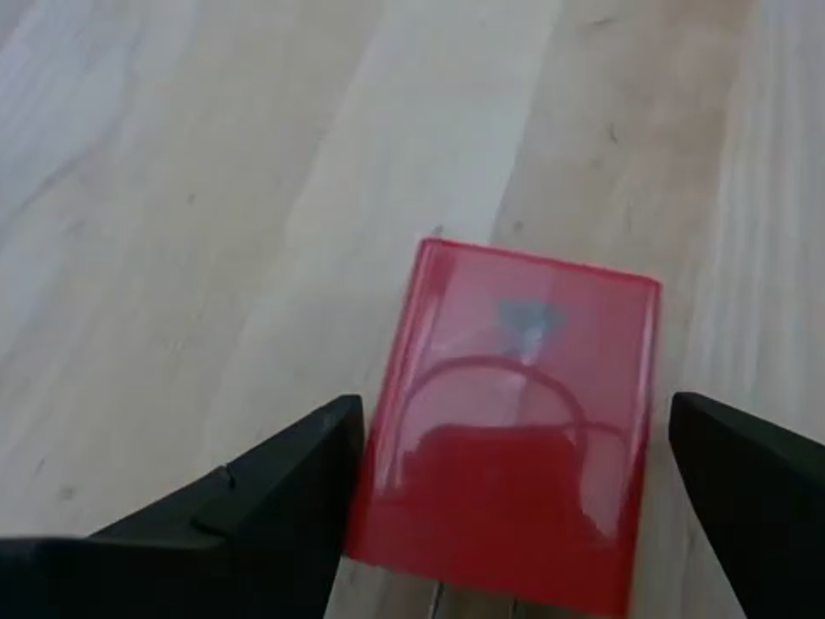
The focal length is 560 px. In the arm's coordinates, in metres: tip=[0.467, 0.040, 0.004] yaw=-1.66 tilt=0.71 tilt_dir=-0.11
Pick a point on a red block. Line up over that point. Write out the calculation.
Red block: at (509, 413)
Where the gripper would land: (514, 413)
Error right in the image ≈ -0.004 m
Error up in the image ≈ -0.005 m
Image right, in the arm's axes = (cos(yaw), sin(yaw)) = (cos(-1.66), sin(-1.66)) = (-0.089, -0.996)
Image up, in the arm's axes = (-sin(yaw), cos(yaw)) = (0.996, -0.089)
Move = error right × image right + error up × image up = -0.004 × (-0.089, -0.996) + (-0.005) × (0.996, -0.089) = (-0.005, 0.004) m
Goal = tip + move = (0.467, 0.040) + (-0.005, 0.004) = (0.462, 0.044) m
Length of the move = √((-0.005)² + 0.004²) = 0.006 m
Lined up before the move (within 0.02 m)? 0.006 < 0.02, so yes
